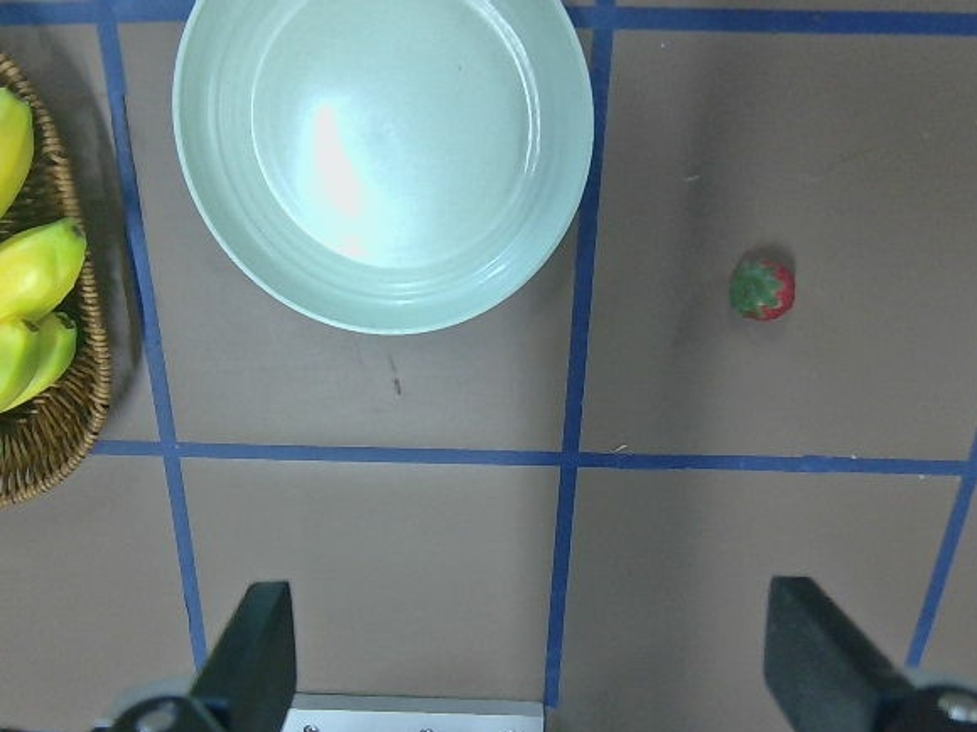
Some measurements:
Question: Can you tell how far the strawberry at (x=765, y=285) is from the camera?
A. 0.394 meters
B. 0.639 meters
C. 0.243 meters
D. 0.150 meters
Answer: A

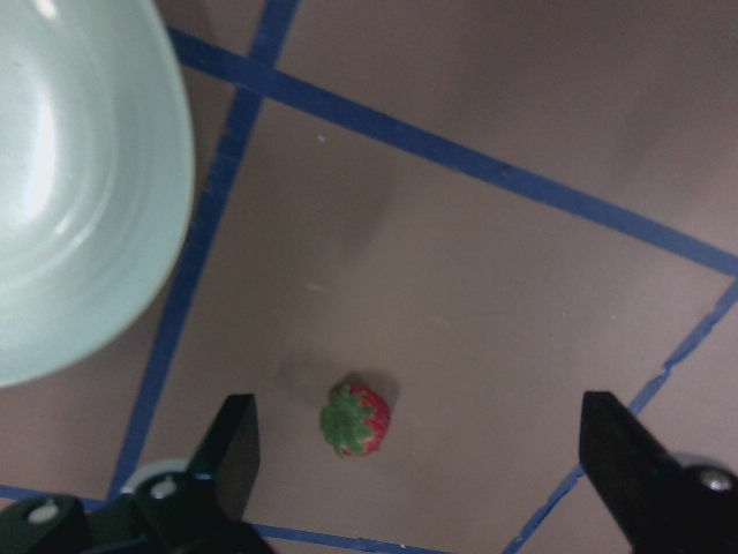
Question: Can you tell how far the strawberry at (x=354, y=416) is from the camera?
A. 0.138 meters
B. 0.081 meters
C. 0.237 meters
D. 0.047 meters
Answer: C

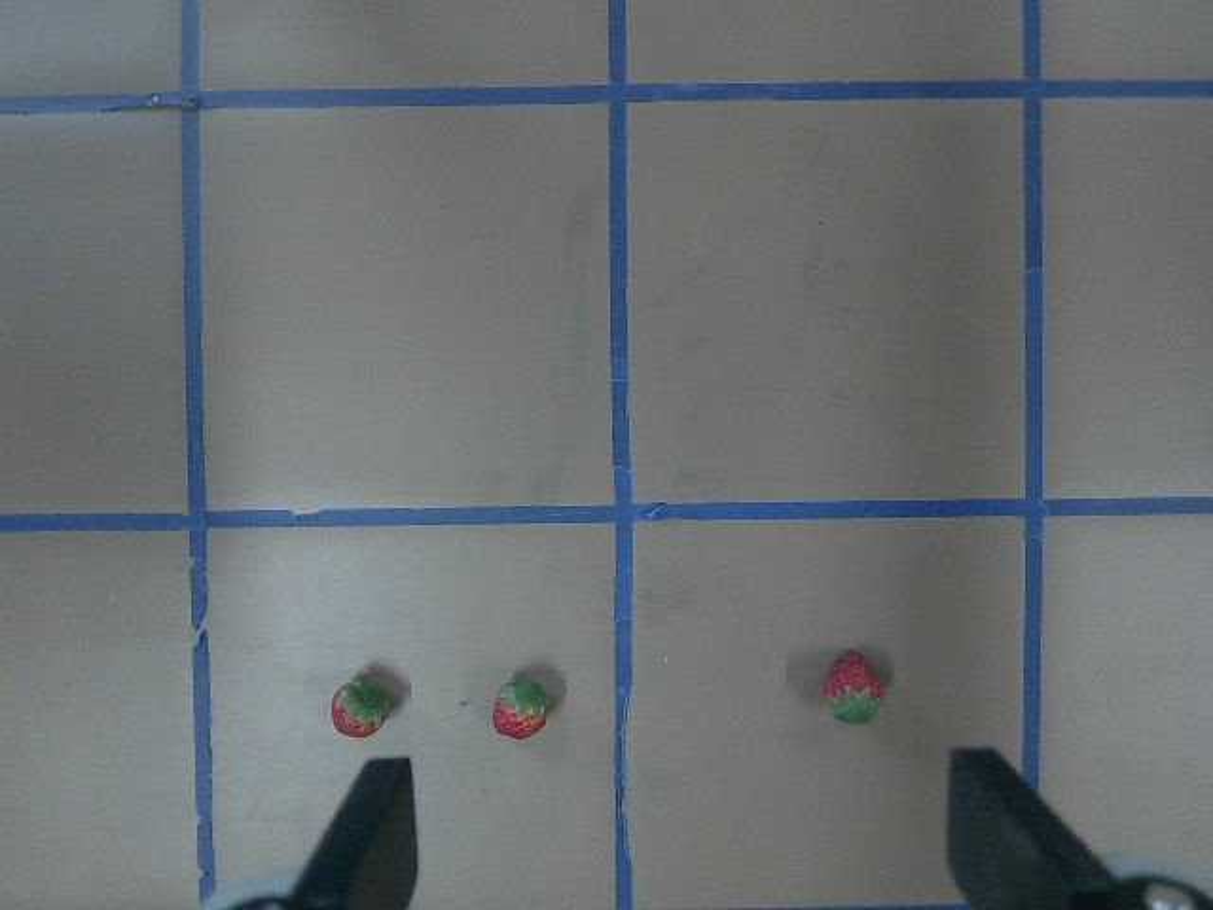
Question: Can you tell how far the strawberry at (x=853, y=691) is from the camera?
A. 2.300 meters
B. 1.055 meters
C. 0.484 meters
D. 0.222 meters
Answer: C

